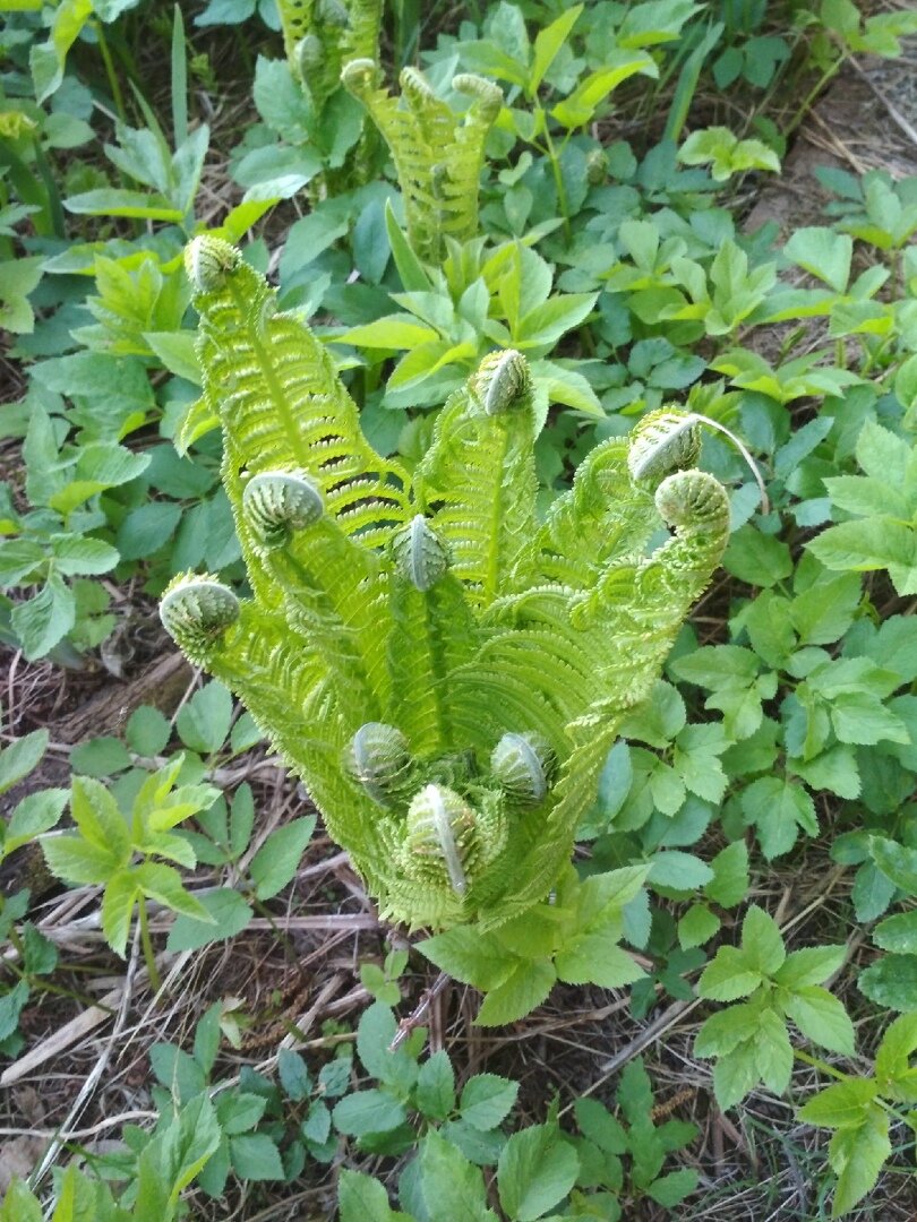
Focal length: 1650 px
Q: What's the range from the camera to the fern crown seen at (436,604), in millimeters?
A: 861 mm
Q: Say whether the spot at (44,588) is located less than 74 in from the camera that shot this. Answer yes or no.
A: yes
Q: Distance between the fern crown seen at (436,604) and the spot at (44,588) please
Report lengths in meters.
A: 0.351 m
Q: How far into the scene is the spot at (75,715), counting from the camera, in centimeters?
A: 120.4 cm
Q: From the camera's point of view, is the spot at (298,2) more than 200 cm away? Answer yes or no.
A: no
